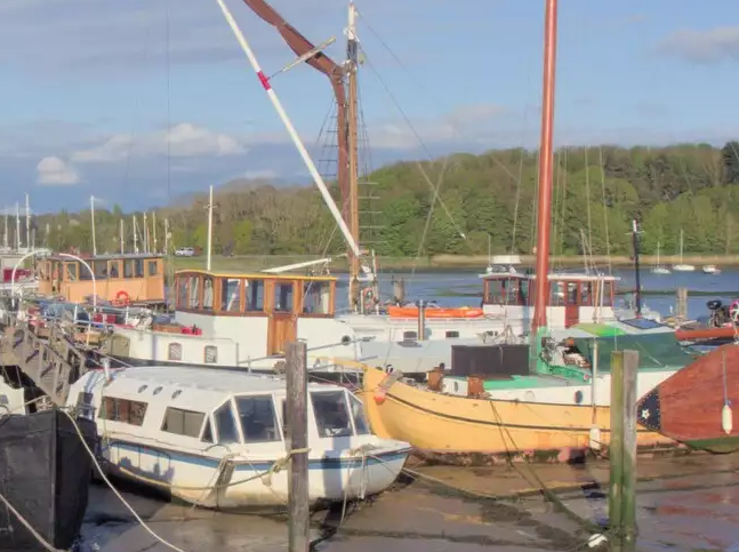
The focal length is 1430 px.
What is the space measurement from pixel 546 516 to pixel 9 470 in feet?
31.1

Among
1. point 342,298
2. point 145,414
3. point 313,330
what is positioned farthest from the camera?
point 342,298

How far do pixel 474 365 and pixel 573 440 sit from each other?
3.45 meters

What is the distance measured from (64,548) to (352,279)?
19747mm

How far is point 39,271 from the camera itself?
195 feet

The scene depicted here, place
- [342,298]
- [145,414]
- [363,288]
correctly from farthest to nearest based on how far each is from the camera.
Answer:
[342,298], [363,288], [145,414]

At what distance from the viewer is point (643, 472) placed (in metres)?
28.2

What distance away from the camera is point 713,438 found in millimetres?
29952

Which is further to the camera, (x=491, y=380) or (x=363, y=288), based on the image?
(x=363, y=288)

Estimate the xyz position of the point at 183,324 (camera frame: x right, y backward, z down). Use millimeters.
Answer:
(-4494, -34413, 1164)

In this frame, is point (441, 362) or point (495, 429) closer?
point (495, 429)

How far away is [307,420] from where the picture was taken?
17799mm

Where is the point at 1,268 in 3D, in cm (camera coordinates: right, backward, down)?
(-1661, -6356, -37)

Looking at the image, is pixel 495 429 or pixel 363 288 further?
pixel 363 288

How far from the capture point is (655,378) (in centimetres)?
3060

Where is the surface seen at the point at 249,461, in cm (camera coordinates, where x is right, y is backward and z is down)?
(-182, -2167, 281)

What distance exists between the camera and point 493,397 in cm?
2884

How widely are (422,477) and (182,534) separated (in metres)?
6.71

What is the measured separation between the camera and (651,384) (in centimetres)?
3041

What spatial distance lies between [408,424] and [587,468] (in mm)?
3554

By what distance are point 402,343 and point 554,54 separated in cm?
827

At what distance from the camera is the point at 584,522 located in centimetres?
2258

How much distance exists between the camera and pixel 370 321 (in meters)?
35.6
